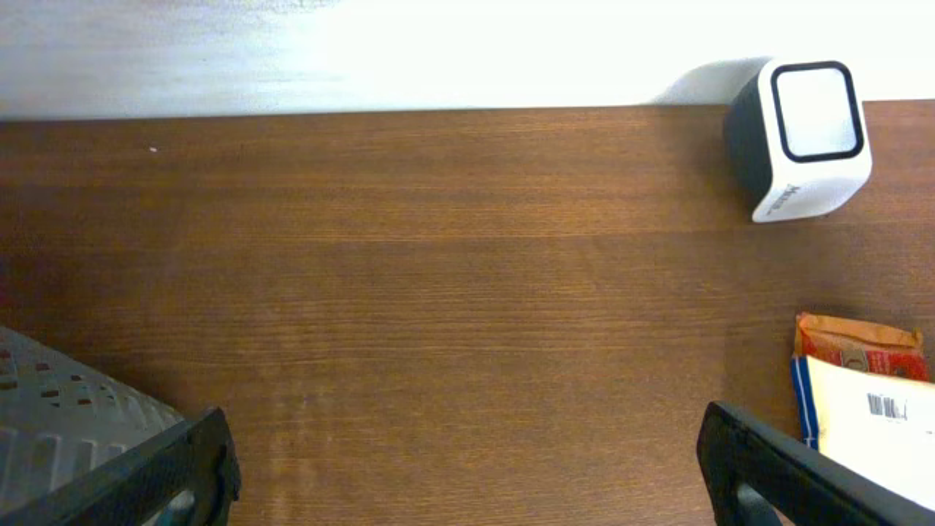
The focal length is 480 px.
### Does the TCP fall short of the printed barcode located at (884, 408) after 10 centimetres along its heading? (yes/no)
Yes.

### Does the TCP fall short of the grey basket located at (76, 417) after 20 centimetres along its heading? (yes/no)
No.

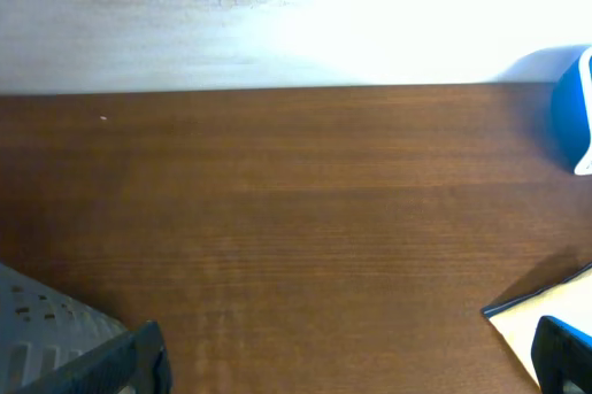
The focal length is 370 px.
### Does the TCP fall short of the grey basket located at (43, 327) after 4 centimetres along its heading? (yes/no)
Yes.

